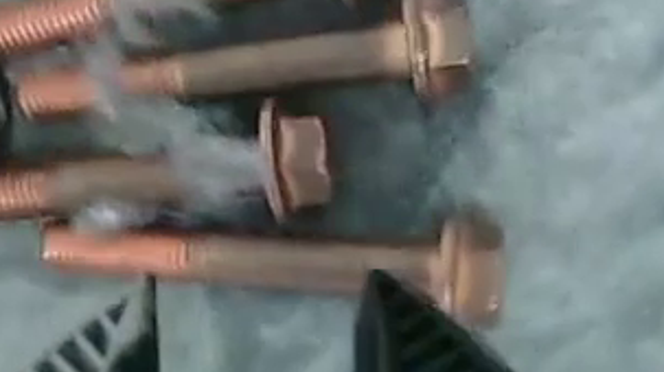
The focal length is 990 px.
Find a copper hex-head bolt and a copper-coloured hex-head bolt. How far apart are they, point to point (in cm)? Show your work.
Copper hex-head bolt: pixel (424, 49), depth ≈ 14.6 cm
Copper-coloured hex-head bolt: pixel (459, 272), depth ≈ 14.7 cm
Offset across the image ≈ 3.3 cm
Depth offset = 14.7 - 14.6 = 0.1 cm
Total distance = √(offset across the image² + depth offset²) = √(3.3² + 0.1²) = 3.3 cm
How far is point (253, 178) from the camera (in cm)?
15.3
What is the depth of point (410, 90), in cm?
15.5
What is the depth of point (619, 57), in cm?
15.2
